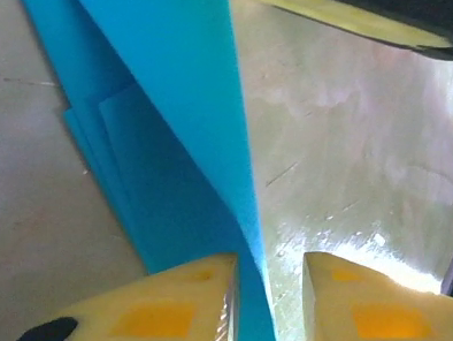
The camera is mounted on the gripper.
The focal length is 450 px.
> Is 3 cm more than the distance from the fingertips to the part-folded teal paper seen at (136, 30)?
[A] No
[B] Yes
A
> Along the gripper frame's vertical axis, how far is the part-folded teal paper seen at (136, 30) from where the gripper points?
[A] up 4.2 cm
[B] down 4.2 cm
A
